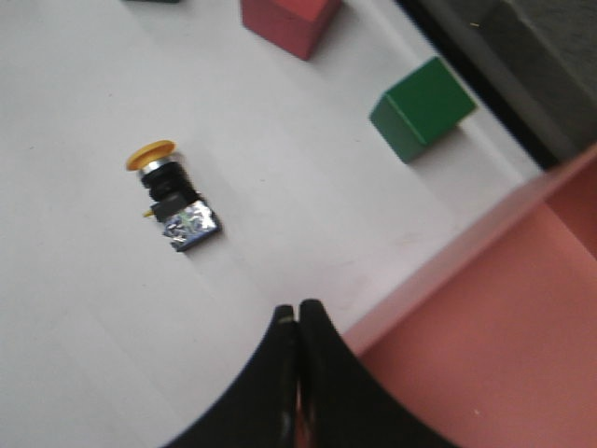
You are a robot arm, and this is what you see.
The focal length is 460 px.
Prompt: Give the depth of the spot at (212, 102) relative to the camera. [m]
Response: Roughly 0.360 m from the viewpoint.

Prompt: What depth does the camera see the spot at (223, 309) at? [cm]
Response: I'd say 34.3 cm.

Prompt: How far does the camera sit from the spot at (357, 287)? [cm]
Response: Its depth is about 35.1 cm.

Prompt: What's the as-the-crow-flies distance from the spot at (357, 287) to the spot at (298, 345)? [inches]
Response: Around 10.4 in, point to point.

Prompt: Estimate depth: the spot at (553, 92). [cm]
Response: Estimated at 29.3 cm.

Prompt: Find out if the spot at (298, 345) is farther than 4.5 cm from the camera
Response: Yes.

